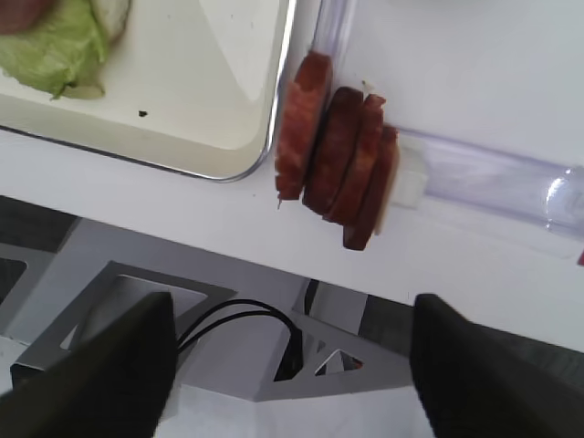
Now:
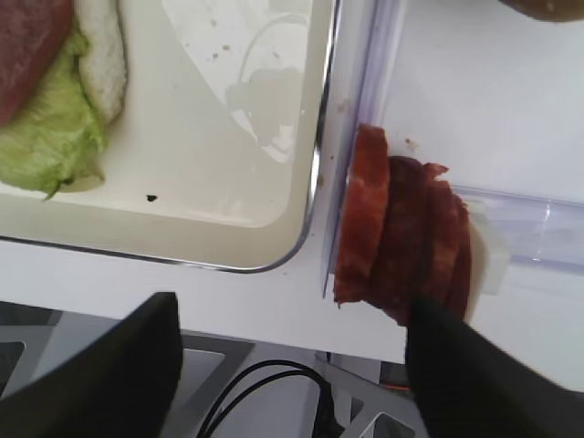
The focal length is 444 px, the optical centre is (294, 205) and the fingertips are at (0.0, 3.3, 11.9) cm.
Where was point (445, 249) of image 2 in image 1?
[365, 155]
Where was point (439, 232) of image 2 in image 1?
[361, 139]
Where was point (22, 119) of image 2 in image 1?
[39, 28]
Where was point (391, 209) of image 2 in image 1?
[328, 122]
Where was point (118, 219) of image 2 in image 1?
[113, 128]
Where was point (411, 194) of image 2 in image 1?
[347, 112]
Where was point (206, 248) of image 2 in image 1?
[187, 159]
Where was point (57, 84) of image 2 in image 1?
[71, 2]
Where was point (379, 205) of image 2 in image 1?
[309, 106]
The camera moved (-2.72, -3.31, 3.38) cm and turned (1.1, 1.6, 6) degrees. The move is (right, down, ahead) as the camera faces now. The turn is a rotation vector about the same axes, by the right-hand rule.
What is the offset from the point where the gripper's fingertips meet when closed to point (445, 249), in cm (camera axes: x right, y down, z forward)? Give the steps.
Match in image 1: (365, 155)
Lens distortion: small
Corrected for the turn = (365, 155) rotated by (-1.1, -1.6, -6) degrees = (347, 157)
Disparity in x = 347 - 445 = -98 px
Pixels from centre = 347 - 294 = 53 px
Depth = (focal length * move right - pixels from centre * move ahead) / disparity = (444 * (-2.72) - 53 * 3.38) / (-98) = (-1207.68 - 179.14) / (-98) = -1386.82 / (-98) = 14.2 cm
Right of the camera = (x - centre x) * depth / focal length = (445 - 294) * 14.2 / 444 = 4.8 cm
Down from the camera = (y - centre y) * depth / focal length = (249 - 205) * 14.2 / 444 = 1.4 cm
Offset = (right, down, depth) - fingertips = (4.8, 1.4, 14.2) - (0.0, 3.3, 11.9) = (4.8, -1.9, 2.3) cm
Between the fingers? no
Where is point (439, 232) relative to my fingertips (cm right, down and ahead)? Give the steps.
Match in image 1: (361, 139)
Lens distortion: small
Corrected for the turn = (361, 139) rotated by (-1.1, -1.6, -6) degrees = (341, 142)
Disparity in x = 341 - 439 = -98 px
Pixels from centre = 341 - 294 = 47 px
Depth = (focal length * move right - pixels from centre * move ahead) / disparity = (444 * (-2.72) - 47 * 3.38) / (-98) = (-1207.68 - 158.86) / (-98) = -1366.54 / (-98) = 13.9 cm
Right of the camera = (x - centre x) * depth / focal length = (439 - 294) * 13.9 / 444 = 4.5 cm
Down from the camera = (y - centre y) * depth / focal length = (232 - 205) * 13.9 / 444 = 0.8 cm
Offset = (right, down, depth) - fingertips = (4.5, 0.8, 13.9) - (0.0, 3.3, 11.9) = (4.5, -2.5, 2.0) cm
Between the fingers? no
